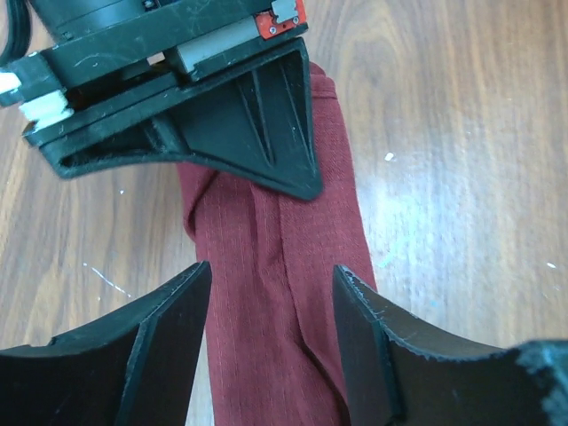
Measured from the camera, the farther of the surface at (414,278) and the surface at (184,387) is the surface at (414,278).
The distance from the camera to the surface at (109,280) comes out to 8.7 inches.
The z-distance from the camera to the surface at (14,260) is 9.0 inches.
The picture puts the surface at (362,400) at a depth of 3.6 inches.
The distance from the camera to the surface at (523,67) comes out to 8.6 inches.
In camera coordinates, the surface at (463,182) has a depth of 8.3 inches.
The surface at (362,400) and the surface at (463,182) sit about 6.4 inches from each other.
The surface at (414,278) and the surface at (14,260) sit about 10.2 inches from each other.
